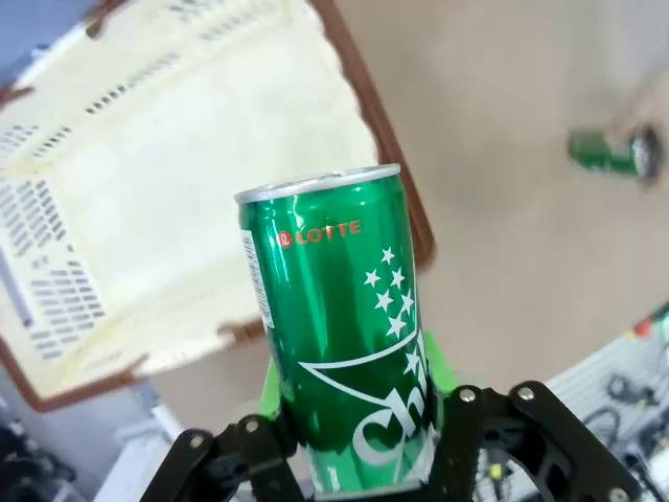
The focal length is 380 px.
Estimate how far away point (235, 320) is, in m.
0.260
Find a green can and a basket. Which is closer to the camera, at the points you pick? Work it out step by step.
Green can: at (326, 237), depth ≈ 9.8 cm
Basket: at (199, 101), depth ≈ 38.3 cm
Depths: 9.8 < 38.3
Answer: green can
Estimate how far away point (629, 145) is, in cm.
29.0
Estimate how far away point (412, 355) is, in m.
0.114
